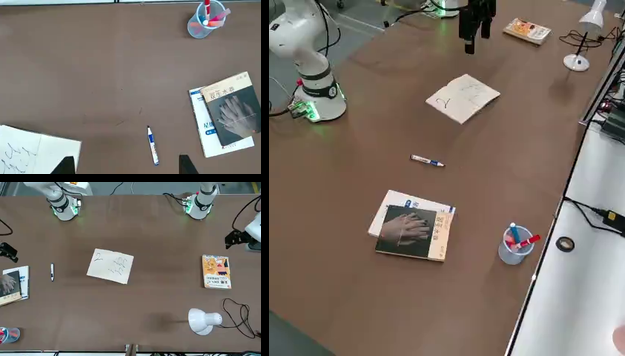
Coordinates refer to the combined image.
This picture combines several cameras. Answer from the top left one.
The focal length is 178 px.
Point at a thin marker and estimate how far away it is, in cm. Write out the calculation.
Position in the image: (152, 146)
Edges: (148, 125), (156, 165)
Apparent size = √((156 - 148)² + (165 - 125)²) = 41 px
True size ≈ 13.6 cm
Distance from the camera = focal length × true size / apparent size = 178 × 13.6 / 41 = 59.0 cm
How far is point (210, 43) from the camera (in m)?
0.619
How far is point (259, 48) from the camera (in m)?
0.619
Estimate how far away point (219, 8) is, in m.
0.524
